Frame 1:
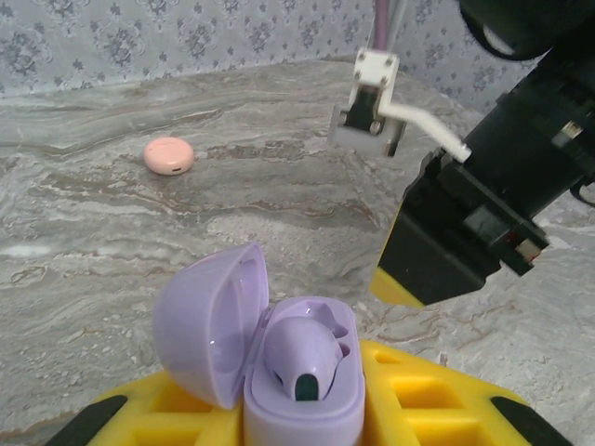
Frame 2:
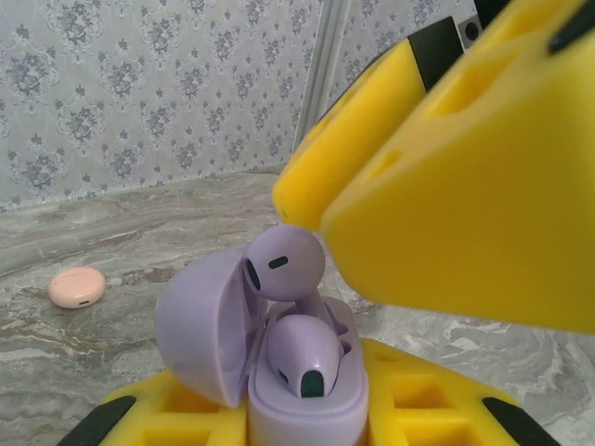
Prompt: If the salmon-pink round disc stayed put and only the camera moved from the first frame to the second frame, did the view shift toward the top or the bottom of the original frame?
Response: The top.

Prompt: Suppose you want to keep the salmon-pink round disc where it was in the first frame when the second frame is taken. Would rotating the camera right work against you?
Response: Yes.

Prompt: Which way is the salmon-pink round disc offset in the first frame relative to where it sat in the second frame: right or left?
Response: Right.

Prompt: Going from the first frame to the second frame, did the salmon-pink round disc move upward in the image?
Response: No.

